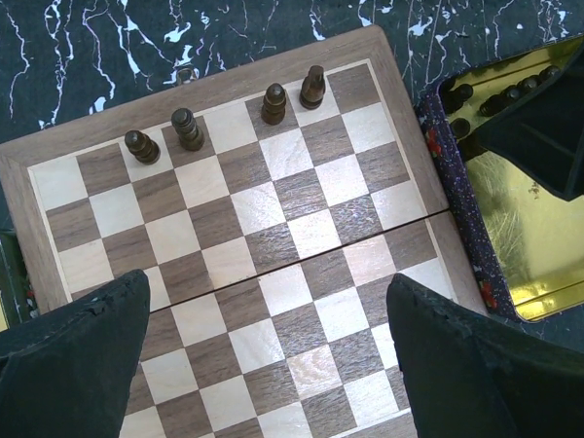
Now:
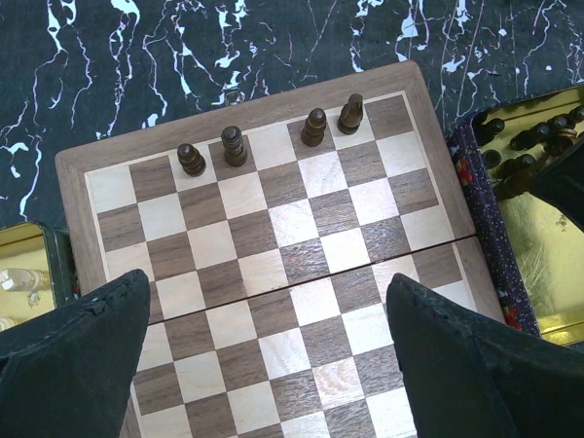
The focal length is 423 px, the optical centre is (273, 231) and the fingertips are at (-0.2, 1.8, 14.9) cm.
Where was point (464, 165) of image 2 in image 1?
[433, 137]
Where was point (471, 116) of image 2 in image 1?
[439, 82]
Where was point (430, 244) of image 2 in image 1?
[403, 222]
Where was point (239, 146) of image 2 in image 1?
[193, 129]
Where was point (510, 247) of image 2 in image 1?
[482, 221]
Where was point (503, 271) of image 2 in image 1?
[476, 245]
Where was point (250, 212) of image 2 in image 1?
[211, 199]
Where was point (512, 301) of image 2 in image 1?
[486, 276]
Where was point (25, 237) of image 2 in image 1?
out of view
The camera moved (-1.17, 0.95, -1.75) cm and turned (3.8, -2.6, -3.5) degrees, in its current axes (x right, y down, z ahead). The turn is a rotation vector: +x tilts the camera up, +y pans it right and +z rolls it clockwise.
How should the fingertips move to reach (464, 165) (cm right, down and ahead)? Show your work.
Match in image 1: (433, 137)
Lens distortion: small
Corrected for the turn = (433, 137) rotated by (-3.8, 2.6, 3.5) degrees = (458, 175)
Shift in y = 175 − 165 = 10 px
Pixels from centre = 175 − 231 = -56 px
Depth = (focal length × move down − pixels from centre × move ahead) / shift = (423 × 0.95 − (-56) × (-1.75)) / 10 = (401.85 − 98) / 10 = 303.85 / 10 = 30.4 cm
Right of the camera ≈ 13.9 cm
Down from the camera ≈ -4.8 cm
From the fingertips = (right, down, depth) − fingertips = (13.9, -4.8, 30.4) − (-0.2, 1.8, 14.9) = (14.1, -6.6, 15.5) cm
Between the fingers? no
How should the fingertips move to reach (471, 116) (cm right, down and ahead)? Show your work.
Match in image 1: (439, 82)
Lens distortion: small
Corrected for the turn = (439, 82) rotated by (-3.8, 2.6, 3.5) degrees = (466, 121)
Shift in x = 466 − 471 = -5 px, too small to triangulate
Depth ≈ 29.0 cm
Right of the camera ≈ 13.7 cm
Down from the camera ≈ -8.0 cm
From the fingertips = (right, down, depth) − fingertips = (13.7, -8.0, 29.0) − (-0.2, 1.8, 14.9) = (13.9, -9.8, 14.1) cm
Between the fingers? no
